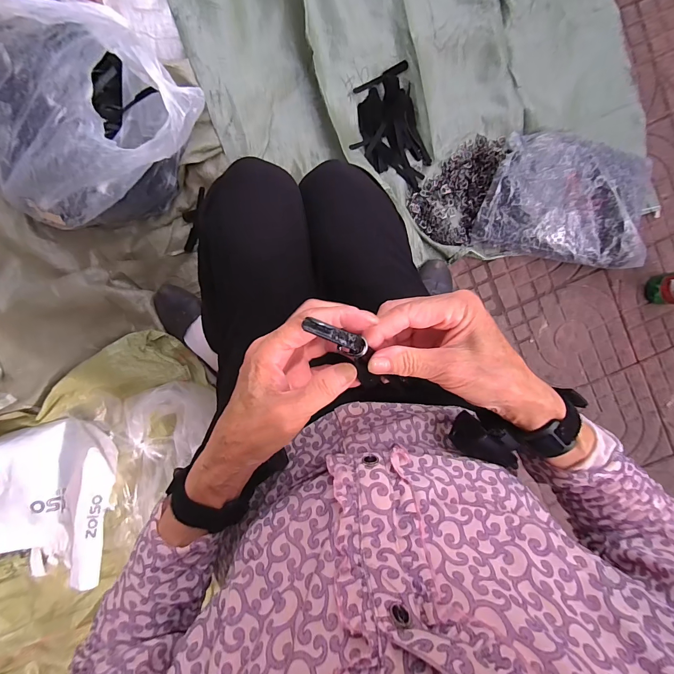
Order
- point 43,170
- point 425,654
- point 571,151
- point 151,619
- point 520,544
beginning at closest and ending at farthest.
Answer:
point 425,654
point 520,544
point 151,619
point 43,170
point 571,151

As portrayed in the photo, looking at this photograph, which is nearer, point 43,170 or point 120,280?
point 43,170

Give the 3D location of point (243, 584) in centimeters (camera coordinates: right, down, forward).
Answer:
(-5.8, 15.5, 20.9)

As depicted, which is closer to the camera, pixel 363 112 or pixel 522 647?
pixel 522 647

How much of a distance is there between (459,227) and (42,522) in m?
1.08

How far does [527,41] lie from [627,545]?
87.8 centimetres

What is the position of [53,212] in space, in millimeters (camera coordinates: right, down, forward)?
(-488, -215, 576)

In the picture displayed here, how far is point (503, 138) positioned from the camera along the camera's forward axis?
27.78 inches

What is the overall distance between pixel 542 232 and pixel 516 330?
218 millimetres

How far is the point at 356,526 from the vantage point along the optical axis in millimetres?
218

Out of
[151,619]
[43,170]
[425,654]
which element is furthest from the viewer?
[43,170]

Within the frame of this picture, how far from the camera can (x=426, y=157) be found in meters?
0.71

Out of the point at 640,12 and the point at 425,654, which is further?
the point at 640,12

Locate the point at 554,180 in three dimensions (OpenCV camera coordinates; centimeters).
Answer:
(43.1, -30.9, 66.1)

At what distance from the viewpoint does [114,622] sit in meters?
0.25

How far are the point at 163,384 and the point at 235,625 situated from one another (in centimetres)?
57.4

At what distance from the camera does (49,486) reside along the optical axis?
0.68m

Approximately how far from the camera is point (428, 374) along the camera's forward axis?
241 mm

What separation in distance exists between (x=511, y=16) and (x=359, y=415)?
85.4cm

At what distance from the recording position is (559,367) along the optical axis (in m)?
0.79

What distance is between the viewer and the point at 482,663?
151 millimetres

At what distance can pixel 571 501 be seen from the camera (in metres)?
0.31
